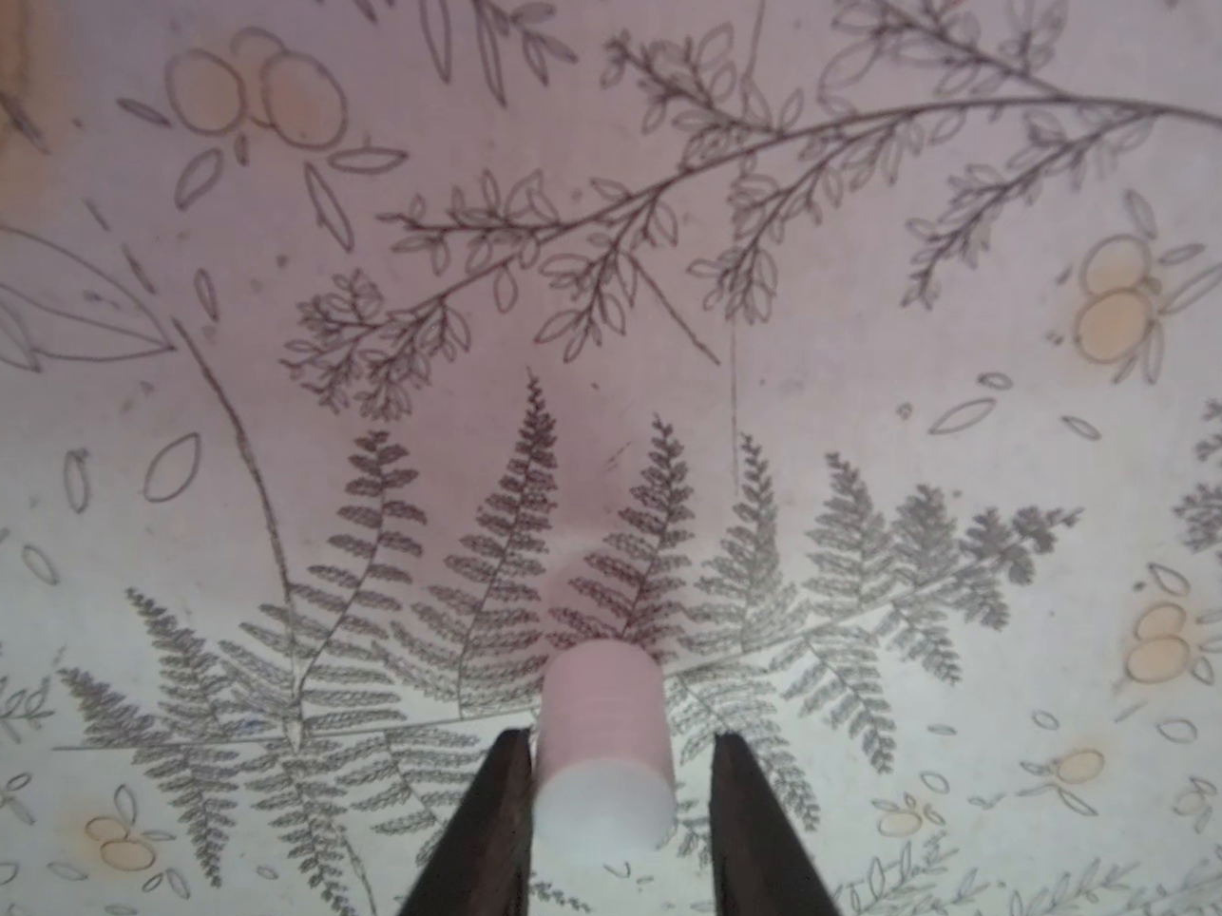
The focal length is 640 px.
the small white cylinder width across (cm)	2
